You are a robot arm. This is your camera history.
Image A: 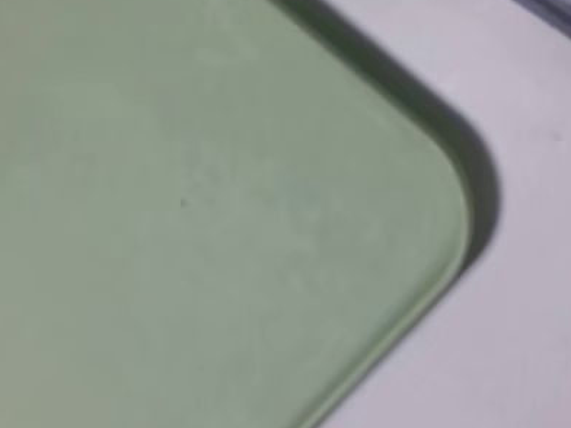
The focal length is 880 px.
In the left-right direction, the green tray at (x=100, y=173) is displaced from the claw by 71mm left.
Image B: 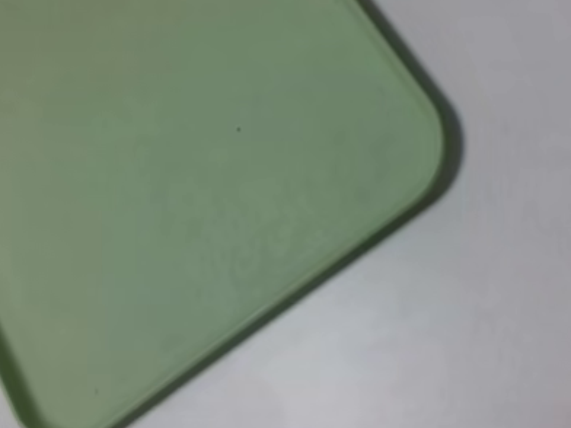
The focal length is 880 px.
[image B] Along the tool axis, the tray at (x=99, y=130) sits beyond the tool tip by 351mm.
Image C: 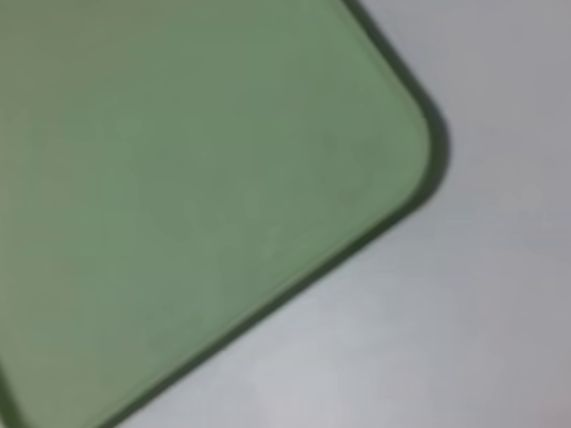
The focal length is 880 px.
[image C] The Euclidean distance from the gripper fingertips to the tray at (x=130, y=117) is 361mm.
